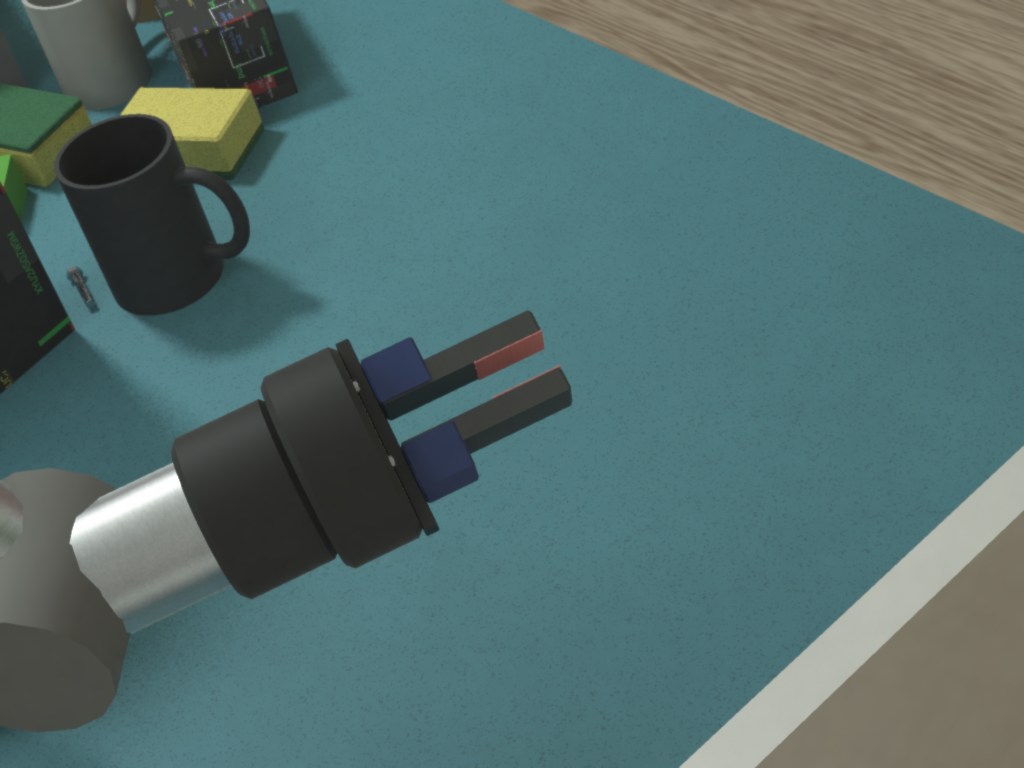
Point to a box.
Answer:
(228, 46)

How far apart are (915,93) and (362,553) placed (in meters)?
1.770

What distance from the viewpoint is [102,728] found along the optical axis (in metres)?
0.805

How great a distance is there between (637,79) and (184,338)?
0.347 meters

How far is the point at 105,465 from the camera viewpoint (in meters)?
0.937

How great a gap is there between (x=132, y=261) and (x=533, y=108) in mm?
287

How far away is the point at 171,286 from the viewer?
1.012 m

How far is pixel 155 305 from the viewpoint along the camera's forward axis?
3.344 ft

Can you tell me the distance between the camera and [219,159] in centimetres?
110.1

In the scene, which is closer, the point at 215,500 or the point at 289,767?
the point at 215,500

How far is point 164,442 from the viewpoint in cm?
94.1

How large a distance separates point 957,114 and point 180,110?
135.6 centimetres

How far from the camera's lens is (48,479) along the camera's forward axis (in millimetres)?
653

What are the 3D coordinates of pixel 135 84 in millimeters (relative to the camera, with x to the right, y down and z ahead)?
(-274, -218, 1209)

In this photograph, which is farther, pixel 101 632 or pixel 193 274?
pixel 193 274

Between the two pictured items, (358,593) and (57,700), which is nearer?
(57,700)

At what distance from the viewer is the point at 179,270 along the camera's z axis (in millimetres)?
1008

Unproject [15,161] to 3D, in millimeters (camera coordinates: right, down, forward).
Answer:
(-340, -153, 1141)
